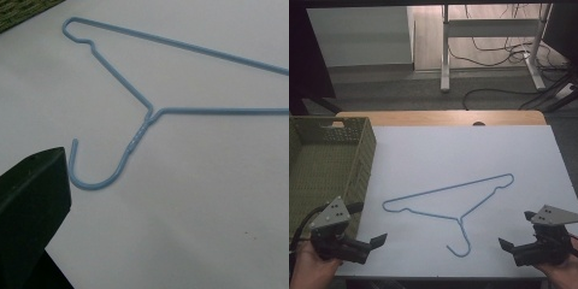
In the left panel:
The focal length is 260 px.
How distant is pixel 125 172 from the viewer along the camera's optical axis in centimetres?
22.7

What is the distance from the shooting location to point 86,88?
0.294m

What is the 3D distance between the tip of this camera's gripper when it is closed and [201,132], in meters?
0.130

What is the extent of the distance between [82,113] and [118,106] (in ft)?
0.122

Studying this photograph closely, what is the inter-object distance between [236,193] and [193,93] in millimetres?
114

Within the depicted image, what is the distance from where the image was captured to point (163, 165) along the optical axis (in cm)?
22.4

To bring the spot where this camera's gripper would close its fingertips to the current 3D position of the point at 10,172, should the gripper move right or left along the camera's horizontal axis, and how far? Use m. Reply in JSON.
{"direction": "left", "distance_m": 0.058}

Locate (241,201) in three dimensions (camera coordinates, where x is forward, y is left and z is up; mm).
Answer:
(195, -75, -44)

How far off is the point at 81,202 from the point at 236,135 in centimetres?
14.5

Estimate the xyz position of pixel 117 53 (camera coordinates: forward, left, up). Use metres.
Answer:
(0.320, 0.032, 0.110)

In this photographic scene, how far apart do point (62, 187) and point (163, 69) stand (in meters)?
0.232

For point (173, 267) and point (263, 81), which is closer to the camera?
point (173, 267)

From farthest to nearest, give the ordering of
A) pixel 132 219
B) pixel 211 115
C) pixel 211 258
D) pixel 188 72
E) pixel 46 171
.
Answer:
pixel 188 72 > pixel 211 115 > pixel 132 219 > pixel 211 258 > pixel 46 171

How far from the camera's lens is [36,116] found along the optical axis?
0.282 m

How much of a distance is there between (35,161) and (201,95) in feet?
0.679

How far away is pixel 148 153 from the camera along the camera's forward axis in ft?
0.766

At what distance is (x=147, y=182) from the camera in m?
0.218

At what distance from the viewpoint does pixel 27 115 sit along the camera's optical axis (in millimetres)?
286

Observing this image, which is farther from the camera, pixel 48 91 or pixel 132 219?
pixel 48 91

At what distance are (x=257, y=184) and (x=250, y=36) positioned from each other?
0.193 m

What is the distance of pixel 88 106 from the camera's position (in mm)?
278

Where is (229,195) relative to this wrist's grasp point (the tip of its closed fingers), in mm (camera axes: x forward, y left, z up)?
(88, -46, -34)

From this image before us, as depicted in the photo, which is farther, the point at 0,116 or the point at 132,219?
the point at 0,116

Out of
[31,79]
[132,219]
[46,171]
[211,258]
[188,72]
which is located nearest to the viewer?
[46,171]

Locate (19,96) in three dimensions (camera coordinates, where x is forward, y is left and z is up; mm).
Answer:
(303, 136, 52)

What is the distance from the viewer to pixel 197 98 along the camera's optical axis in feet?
0.853

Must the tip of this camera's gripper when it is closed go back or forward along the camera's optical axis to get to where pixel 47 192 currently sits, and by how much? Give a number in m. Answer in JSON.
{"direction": "back", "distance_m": 0.032}
